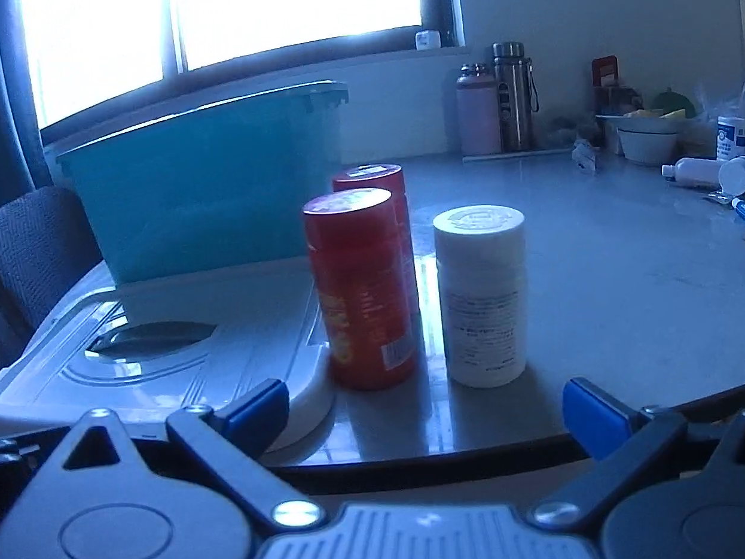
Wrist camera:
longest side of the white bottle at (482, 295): 0.101 m
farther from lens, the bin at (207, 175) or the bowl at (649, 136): The bowl
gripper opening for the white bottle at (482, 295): 0.045 m
